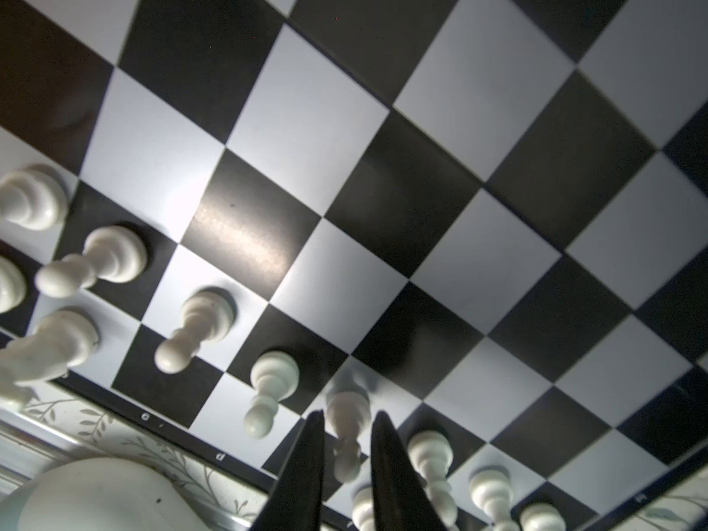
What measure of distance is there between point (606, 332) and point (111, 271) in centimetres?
15.1

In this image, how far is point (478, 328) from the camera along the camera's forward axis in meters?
0.10

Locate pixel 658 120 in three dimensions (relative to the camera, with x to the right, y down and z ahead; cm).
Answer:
(7.7, -3.4, 7.6)

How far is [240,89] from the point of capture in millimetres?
75

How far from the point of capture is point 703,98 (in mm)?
74

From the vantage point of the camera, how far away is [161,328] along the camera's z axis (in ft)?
0.33

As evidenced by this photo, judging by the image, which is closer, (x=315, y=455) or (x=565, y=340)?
(x=315, y=455)

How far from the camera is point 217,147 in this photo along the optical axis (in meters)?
0.08

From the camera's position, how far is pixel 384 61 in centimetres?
7.2

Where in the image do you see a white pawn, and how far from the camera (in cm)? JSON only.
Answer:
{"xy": [346, 427], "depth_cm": 9.6}

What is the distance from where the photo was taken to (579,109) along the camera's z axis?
0.07 m

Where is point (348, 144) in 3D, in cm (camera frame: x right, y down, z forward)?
(-0.2, -3.0, 7.9)

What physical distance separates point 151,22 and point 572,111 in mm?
107

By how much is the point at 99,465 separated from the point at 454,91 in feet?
0.64

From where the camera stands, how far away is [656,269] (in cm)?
8.9

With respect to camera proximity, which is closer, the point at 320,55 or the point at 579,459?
the point at 320,55

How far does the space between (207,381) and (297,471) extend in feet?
0.18
